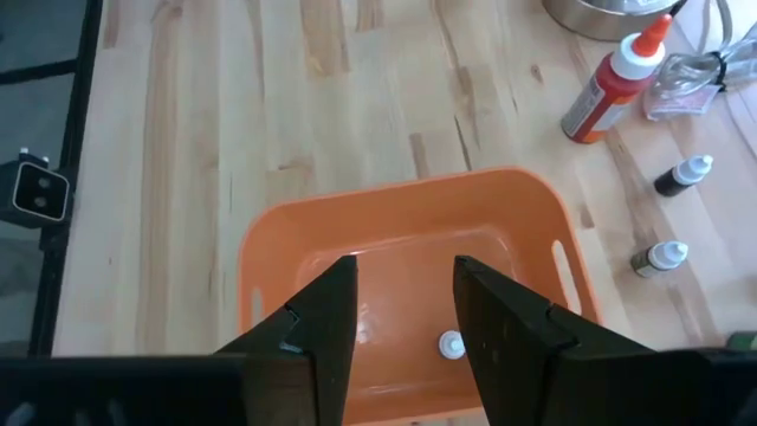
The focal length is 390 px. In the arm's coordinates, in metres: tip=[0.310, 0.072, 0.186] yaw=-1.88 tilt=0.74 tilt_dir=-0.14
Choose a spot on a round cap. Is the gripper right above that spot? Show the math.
Round cap: at (668, 253)
Going straight down, the gripper lands at: (430, 328)
Gap right in the picture ≈ 0.161 m
Gap up in the picture ≈ 0.044 m
Picture right, in the arm's axes = (cos(yaw), sin(yaw)) = (cos(-1.88), sin(-1.88)) = (-0.304, -0.953)
Picture up, in the arm's axes = (-sin(yaw), cos(yaw)) = (0.953, -0.304)
Move = gap right · picture right + gap up · picture up = 0.161 · (-0.304, -0.953) + 0.044 · (0.953, -0.304) = (-0.007, -0.167) m
New position = tip + move = (0.310, 0.072) + (-0.007, -0.167) = (0.303, -0.095) m
Distance to move = √((-0.007)² + (-0.167)²) = 0.167 m
Lined up (within 0.02 m)? 0.167 ≥ 0.02, so no
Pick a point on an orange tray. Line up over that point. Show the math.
Orange tray: at (487, 214)
Going straight down, the gripper lands at: (430, 328)
Gap right in the picture ≈ 0.047 m
Gap up in the picture ≈ 0.080 m
Picture right, in the arm's axes = (cos(yaw), sin(yaw)) = (cos(-1.88), sin(-1.88)) = (-0.304, -0.953)
Picture up, in the arm's axes = (-sin(yaw), cos(yaw)) = (0.953, -0.304)
Move = gap right · picture right + gap up · picture up = 0.047 · (-0.304, -0.953) + 0.080 · (0.953, -0.304) = (0.062, -0.069) m
New position = tip + move = (0.310, 0.072) + (0.062, -0.069) = (0.372, 0.003) m
Distance to move = √(0.062² + (-0.069)²) = 0.093 m
Lined up already (within 0.02 m)? 0.093 ≥ 0.02, so no
